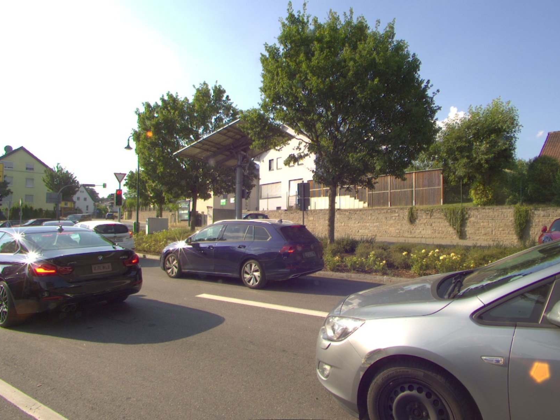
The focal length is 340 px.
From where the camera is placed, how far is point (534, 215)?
58.6 feet

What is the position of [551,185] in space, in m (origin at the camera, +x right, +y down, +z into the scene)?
(14.84, -1.27, 18.43)

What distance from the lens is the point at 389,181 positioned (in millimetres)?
27108

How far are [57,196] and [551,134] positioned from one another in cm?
6379

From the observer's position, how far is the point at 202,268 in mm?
8242

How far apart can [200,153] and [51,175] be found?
50335 mm

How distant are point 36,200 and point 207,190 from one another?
5815 cm

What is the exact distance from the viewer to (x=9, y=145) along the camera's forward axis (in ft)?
210

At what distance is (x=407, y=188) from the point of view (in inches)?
1022

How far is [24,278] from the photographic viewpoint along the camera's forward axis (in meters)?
4.61

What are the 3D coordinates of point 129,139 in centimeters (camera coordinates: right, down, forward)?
(-991, -443, 2296)

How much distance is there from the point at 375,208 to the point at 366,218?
236cm

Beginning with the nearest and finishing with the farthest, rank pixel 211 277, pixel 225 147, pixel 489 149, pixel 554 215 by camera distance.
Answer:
pixel 211 277 < pixel 225 147 < pixel 554 215 < pixel 489 149

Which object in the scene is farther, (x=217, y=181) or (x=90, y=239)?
(x=217, y=181)

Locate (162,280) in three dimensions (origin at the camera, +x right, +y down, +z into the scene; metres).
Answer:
(-2.93, 1.69, 8.61)

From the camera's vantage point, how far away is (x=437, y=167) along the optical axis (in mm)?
27188

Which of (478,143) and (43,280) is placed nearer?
(43,280)

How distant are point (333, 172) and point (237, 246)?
465 centimetres

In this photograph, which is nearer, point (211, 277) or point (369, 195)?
point (211, 277)

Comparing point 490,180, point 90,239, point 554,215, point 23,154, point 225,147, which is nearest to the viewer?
point 90,239

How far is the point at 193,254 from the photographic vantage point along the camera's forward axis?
8.46m

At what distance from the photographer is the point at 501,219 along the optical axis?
19073 millimetres

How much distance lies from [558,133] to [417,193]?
23502 millimetres
